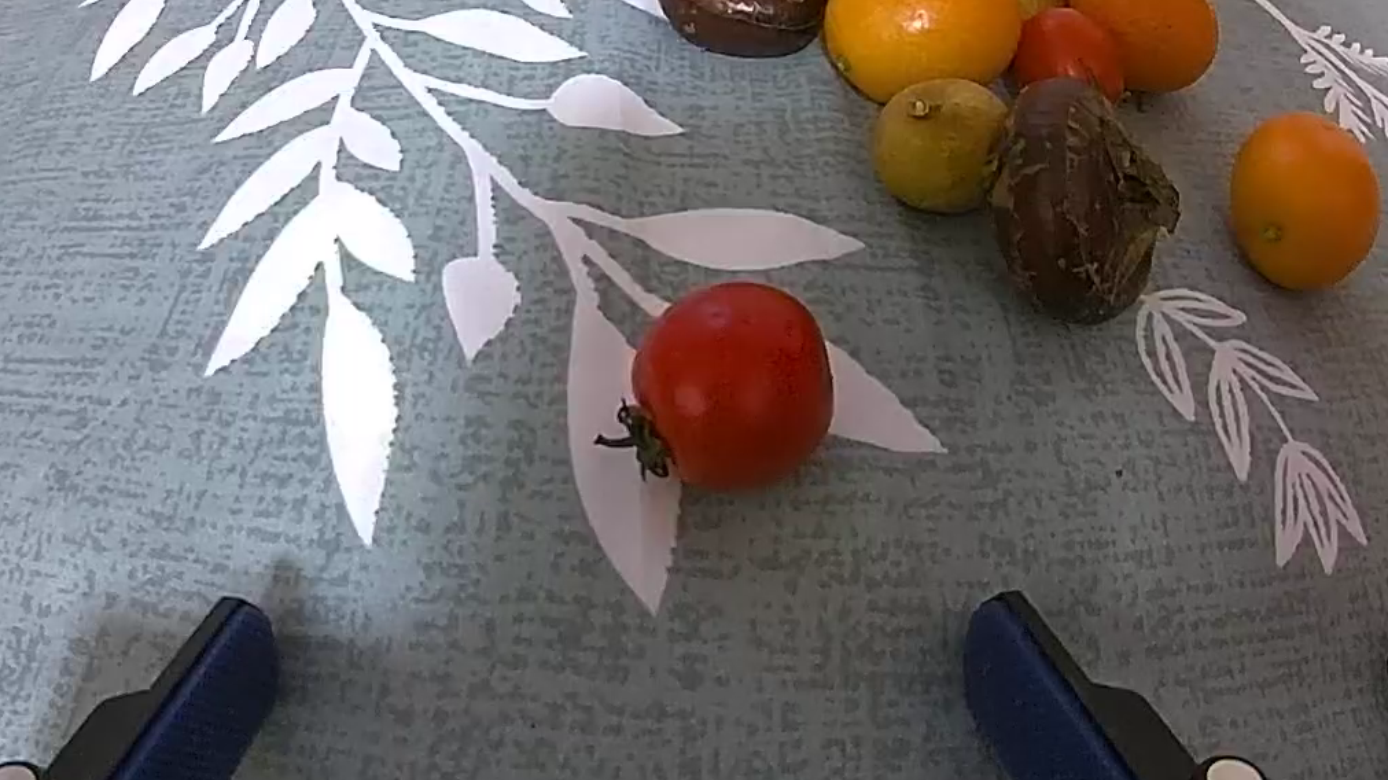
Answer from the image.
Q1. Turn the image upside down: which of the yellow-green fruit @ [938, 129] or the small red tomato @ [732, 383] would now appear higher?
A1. the small red tomato

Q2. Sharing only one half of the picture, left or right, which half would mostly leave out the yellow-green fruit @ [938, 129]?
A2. left

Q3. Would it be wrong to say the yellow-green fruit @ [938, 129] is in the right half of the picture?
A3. no

